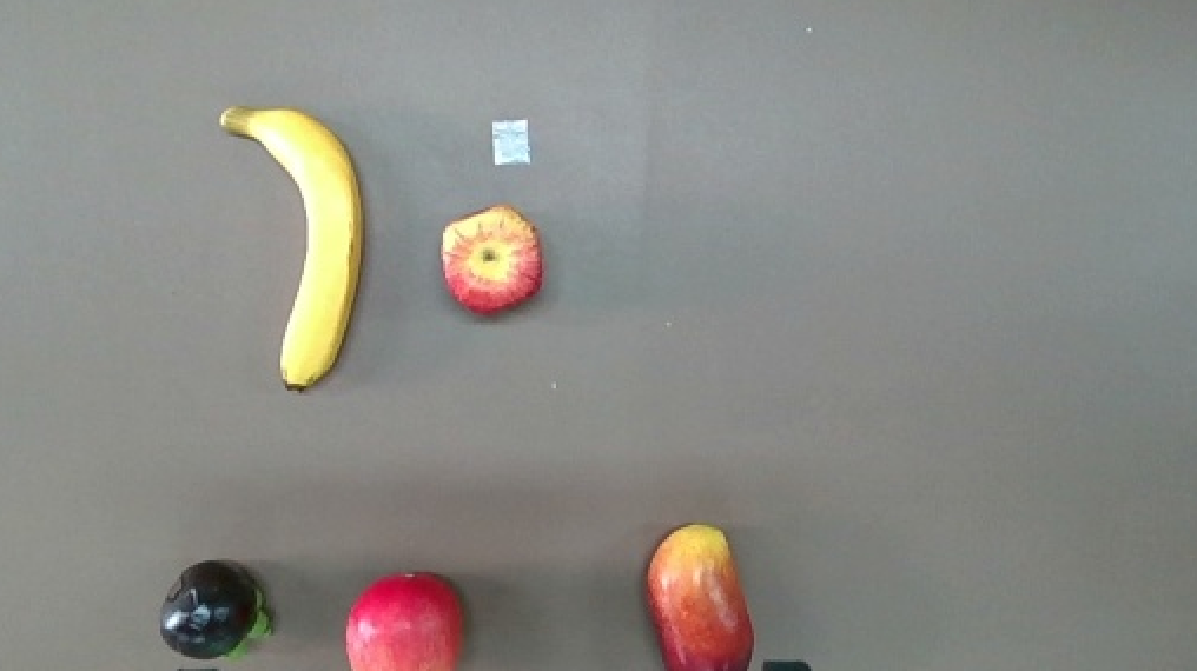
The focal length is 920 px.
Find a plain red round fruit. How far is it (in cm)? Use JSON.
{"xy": [404, 632], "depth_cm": 58.0}
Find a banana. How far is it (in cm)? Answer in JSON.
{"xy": [309, 154], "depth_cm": 58.8}
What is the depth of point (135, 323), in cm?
62.4
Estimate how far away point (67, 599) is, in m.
0.640
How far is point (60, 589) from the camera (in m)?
0.640
